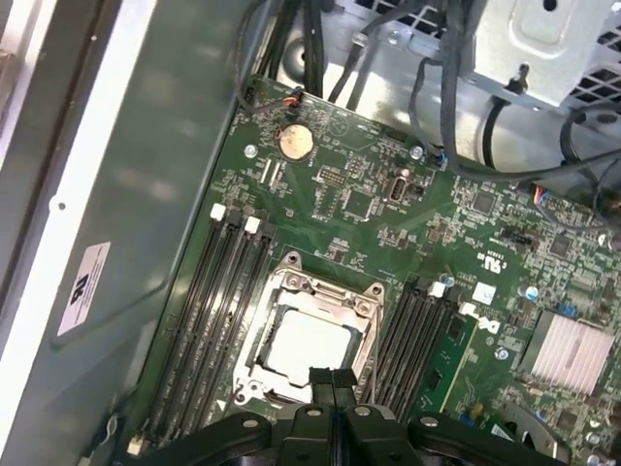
left or right: which way does the motherboard at <340, 251> go to reach the heatsink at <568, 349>?
Answer: right
Is the heatsink narrow enough for gripper fingers that max out at 0.92in? Yes or no?
Answer: no
To get the motherboard at <340, 251> onto the heatsink, is the required image direction down or up?
Answer: down
